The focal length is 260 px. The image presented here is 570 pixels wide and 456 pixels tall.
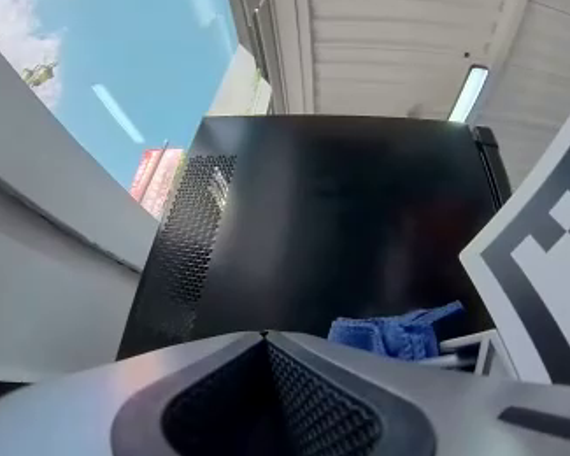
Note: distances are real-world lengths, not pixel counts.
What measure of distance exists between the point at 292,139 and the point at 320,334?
0.672 ft

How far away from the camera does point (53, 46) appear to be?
0.450m

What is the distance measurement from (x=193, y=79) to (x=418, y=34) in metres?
2.293

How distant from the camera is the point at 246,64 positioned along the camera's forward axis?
1.789m

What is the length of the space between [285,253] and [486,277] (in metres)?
0.173

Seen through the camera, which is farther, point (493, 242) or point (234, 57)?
point (234, 57)

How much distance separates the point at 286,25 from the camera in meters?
1.937

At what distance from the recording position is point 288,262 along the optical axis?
23.3 cm

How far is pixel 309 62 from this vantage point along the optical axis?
93.06 inches

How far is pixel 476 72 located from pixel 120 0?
109.96 inches

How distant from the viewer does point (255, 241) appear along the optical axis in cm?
24.4

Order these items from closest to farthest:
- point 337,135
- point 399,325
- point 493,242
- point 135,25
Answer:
point 493,242 → point 399,325 → point 337,135 → point 135,25

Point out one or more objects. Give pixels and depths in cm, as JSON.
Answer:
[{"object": "cloth", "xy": [391, 334], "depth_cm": 16.6}, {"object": "fridge", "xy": [318, 225], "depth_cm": 24.5}]

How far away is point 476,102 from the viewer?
228.9cm

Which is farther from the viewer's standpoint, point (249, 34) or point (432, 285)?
point (249, 34)

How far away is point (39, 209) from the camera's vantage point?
0.224 meters

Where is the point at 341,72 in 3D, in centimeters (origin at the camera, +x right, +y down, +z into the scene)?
(64.8, -170.5, 264.0)

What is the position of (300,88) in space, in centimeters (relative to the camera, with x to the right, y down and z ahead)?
(18.3, -145.8, 256.4)
